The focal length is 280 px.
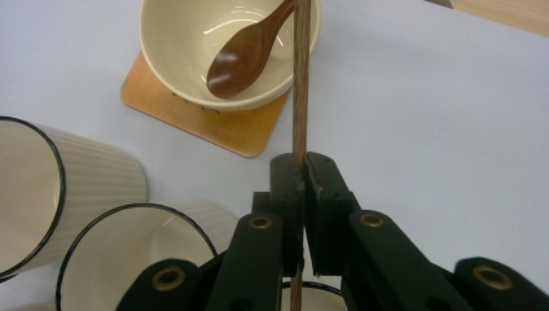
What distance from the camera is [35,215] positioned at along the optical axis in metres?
0.22

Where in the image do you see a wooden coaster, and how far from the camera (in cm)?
(214, 127), 24.1 cm

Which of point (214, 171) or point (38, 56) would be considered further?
point (38, 56)

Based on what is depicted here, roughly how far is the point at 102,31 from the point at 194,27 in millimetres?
105

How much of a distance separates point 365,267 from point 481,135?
0.758ft

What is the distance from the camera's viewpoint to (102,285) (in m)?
0.17

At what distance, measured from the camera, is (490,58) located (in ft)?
0.78

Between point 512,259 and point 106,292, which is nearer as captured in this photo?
point 106,292

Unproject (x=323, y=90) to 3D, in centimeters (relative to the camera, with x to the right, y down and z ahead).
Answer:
(4.3, -5.8, 24.3)

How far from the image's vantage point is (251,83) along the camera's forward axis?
0.707 feet

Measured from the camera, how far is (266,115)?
0.24 metres

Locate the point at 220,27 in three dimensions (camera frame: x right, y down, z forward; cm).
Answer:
(-4.5, -10.9, 23.6)

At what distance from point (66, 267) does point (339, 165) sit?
192mm

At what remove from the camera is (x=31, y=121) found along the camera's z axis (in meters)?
0.26

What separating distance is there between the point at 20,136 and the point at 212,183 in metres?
0.13

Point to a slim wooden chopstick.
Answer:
(299, 78)

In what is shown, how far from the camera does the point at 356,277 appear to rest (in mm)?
71

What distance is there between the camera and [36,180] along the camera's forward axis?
0.716 feet

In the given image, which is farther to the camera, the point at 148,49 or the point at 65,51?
the point at 65,51
